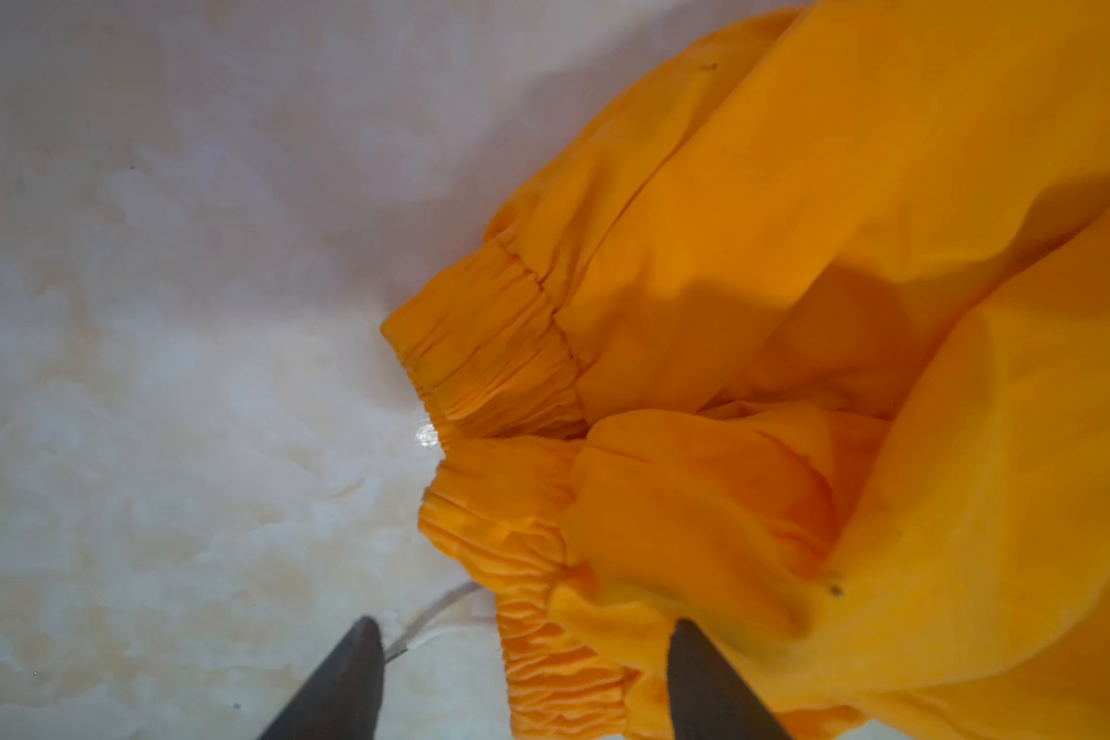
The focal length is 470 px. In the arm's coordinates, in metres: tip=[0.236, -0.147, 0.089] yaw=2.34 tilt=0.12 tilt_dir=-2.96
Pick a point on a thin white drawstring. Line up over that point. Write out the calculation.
Thin white drawstring: at (442, 604)
Spot straight below the gripper: (504, 439)
Error right in the image ~ -0.028 m
Error up in the image ~ -0.073 m
Image right, in the arm's axes = (cos(yaw), sin(yaw)) = (cos(2.34), sin(2.34)) = (-0.696, 0.718)
Image up, in the arm's axes = (-sin(yaw), cos(yaw)) = (-0.718, -0.696)
Move = error right * image right + error up * image up = -0.028 * (-0.696, 0.718) + (-0.073) * (-0.718, -0.696) = (0.072, 0.031) m
New position = tip + move = (0.236, -0.147) + (0.072, 0.031) = (0.308, -0.116) m
Distance to move = sqrt(0.072**2 + 0.031**2) = 0.078 m
Lined up before the move (within 0.02 m)? 0.078 >= 0.02, so no
